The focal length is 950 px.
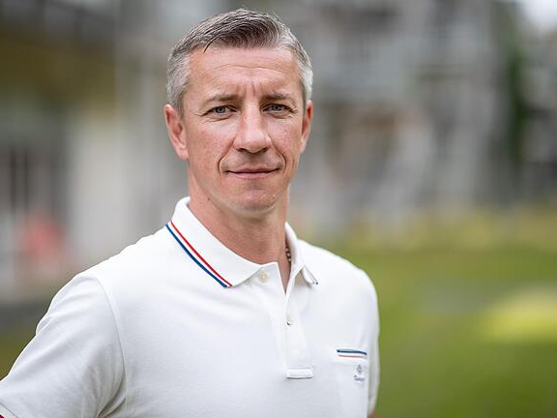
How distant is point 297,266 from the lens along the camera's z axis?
7.96 ft

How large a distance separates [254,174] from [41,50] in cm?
1823

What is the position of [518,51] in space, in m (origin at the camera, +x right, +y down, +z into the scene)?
(11.18, -7.32, 44.47)

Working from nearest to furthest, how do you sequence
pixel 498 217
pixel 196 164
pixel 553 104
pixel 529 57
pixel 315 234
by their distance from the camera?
pixel 196 164 → pixel 315 234 → pixel 498 217 → pixel 529 57 → pixel 553 104

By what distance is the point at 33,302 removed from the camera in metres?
13.1

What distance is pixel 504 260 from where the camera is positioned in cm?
2082

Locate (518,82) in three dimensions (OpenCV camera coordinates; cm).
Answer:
(1123, -590, 4466)

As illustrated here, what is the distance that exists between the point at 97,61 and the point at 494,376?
14.3 metres

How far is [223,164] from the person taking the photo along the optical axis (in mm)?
2233

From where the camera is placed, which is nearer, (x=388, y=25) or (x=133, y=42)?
(x=133, y=42)

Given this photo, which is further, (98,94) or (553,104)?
(553,104)

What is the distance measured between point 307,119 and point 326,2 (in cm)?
3938

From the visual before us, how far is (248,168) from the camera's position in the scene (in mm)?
2227

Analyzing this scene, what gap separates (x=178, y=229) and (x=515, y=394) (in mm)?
6753

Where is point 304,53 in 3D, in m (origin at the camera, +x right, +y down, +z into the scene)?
(0.06, -0.38, 2.34)

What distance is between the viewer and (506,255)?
22179mm

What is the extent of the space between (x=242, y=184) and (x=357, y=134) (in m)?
39.4

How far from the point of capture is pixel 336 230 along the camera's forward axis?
31.6 m

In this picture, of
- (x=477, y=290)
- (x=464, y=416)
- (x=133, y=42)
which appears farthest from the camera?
(x=133, y=42)

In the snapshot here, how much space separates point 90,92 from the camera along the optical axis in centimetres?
2303

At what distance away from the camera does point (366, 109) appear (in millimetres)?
40163

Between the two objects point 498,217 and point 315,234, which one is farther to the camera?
point 498,217

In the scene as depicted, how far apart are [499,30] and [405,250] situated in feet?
67.5
